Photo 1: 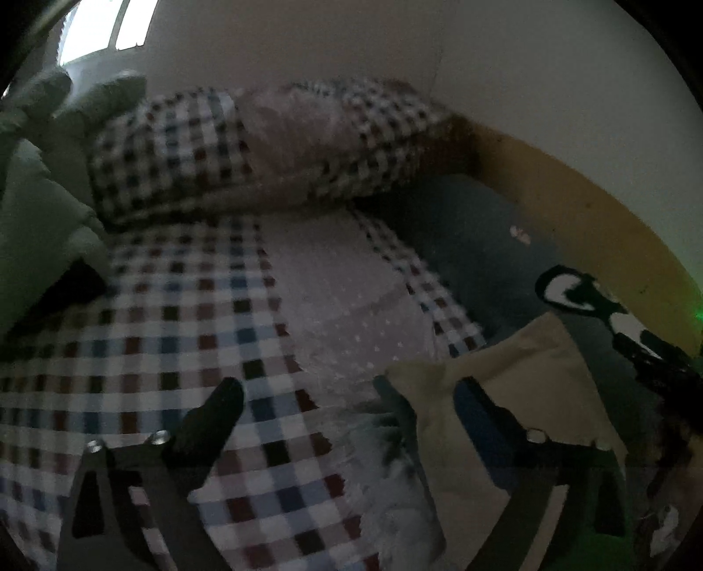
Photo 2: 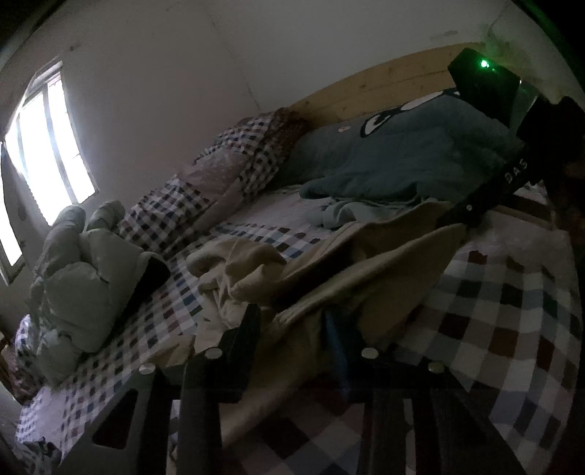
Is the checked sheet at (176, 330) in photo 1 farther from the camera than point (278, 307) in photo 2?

yes

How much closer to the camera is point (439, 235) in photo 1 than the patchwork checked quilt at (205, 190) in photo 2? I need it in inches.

7.1 inches

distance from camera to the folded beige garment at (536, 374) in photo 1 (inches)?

~9.5 inches

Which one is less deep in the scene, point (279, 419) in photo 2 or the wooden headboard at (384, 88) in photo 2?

point (279, 419) in photo 2

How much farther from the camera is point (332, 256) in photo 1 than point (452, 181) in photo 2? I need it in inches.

10.8 inches

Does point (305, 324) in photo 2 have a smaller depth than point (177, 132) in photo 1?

yes

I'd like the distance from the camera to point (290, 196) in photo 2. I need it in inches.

~30.6 inches

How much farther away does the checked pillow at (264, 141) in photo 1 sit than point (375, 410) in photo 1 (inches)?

~6.9 inches

